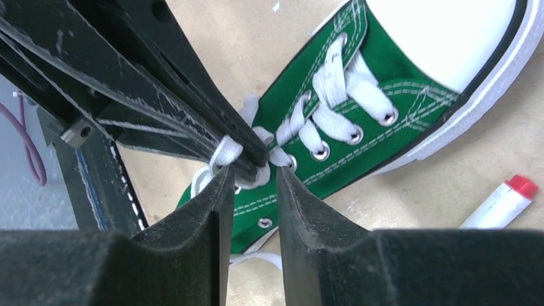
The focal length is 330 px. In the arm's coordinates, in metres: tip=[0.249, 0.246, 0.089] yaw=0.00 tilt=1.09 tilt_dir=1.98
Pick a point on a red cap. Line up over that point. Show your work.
Red cap: pixel (521, 185)
Where the gripper would land: (254, 171)
Offset right in the picture: about 0.098 m
Offset up in the picture: about -0.006 m
Picture right, in the arm's axes = (cos(yaw), sin(yaw)) = (cos(0.00), sin(0.00)) = (1.000, 0.000)
Picture up, in the arm's axes = (-sin(yaw), cos(yaw)) = (0.000, 1.000)
Move = offset right * picture right + offset up * picture up = 0.098 * (1.000, 0.000) + (-0.006) * (0.000, 1.000) = (0.098, -0.006) m
New position = tip + move = (0.249, 0.246) + (0.098, -0.006) = (0.347, 0.240) m
Length of the move = sqrt(0.098^2 + (-0.006)^2) = 0.098 m
Lined up before moving (within 0.02 m)? 0.098 >= 0.02, so no
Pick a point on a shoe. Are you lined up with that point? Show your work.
Shoe: pixel (405, 67)
Where the gripper would land: (254, 171)
Offset right in the picture: about 0.058 m
Offset up in the picture: about 0.046 m
Picture right, in the arm's axes = (cos(yaw), sin(yaw)) = (cos(0.00), sin(0.00)) = (1.000, 0.000)
Picture up, in the arm's axes = (-sin(yaw), cos(yaw)) = (0.000, 1.000)
Move = offset right * picture right + offset up * picture up = 0.058 * (1.000, 0.000) + 0.046 * (0.000, 1.000) = (0.058, 0.046) m
New position = tip + move = (0.249, 0.246) + (0.058, 0.046) = (0.307, 0.292) m
Length of the move = sqrt(0.058^2 + 0.046^2) = 0.074 m
Lined up (within 0.02 m)? 0.074 >= 0.02, so no
